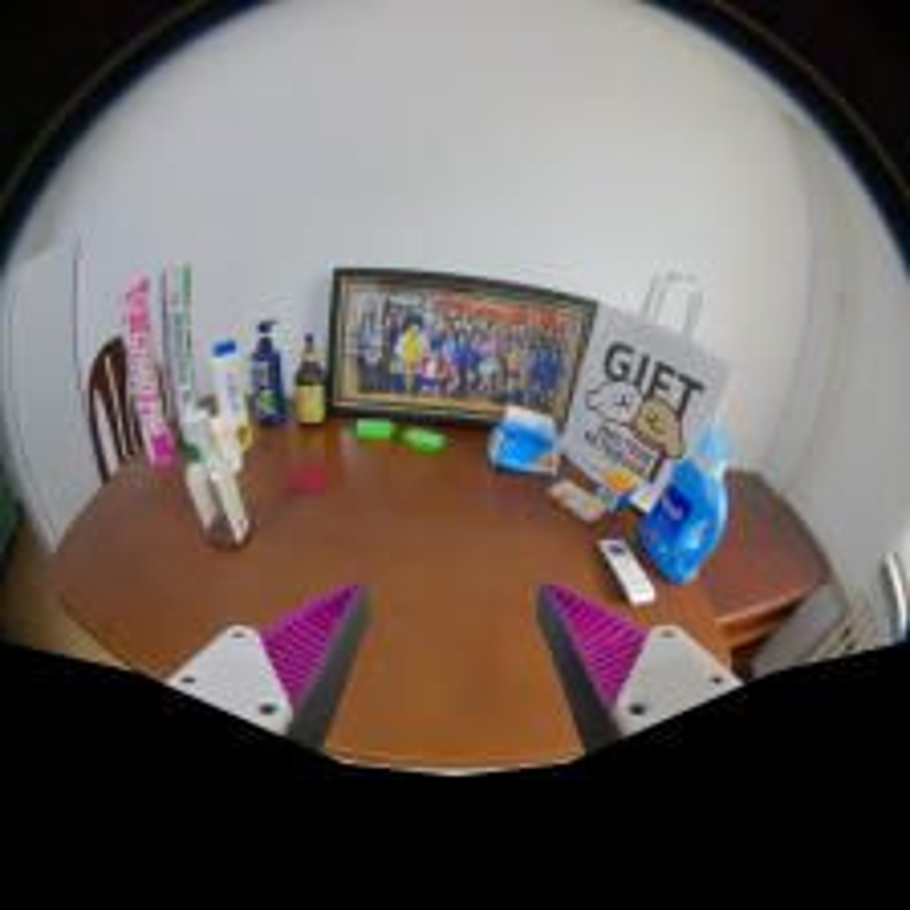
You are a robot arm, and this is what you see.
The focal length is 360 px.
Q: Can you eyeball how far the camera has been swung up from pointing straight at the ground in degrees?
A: 58 degrees
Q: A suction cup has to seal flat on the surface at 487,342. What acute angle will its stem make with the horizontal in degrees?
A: 10 degrees
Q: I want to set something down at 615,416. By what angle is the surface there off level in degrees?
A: 87 degrees
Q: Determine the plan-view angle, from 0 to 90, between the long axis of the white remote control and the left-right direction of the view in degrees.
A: 84 degrees
